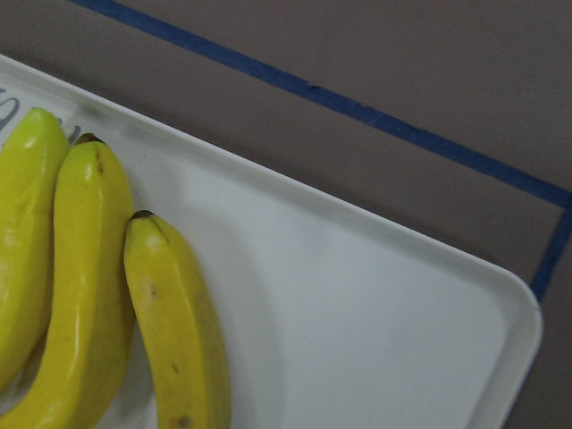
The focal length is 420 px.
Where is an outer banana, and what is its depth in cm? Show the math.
Location: (170, 294)
Edges: (141, 328), (214, 313)
Size in pixels = sqrt((214 - 141)**2 + (328 - 313)**2) = 75 px
Actual size ~ 3.7 cm
Distance = focal length * actual size / size in pixels = 420 * 3.7 / 75 = 20.7 cm
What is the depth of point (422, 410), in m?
0.23
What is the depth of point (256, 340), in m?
0.23
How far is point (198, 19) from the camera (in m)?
0.24
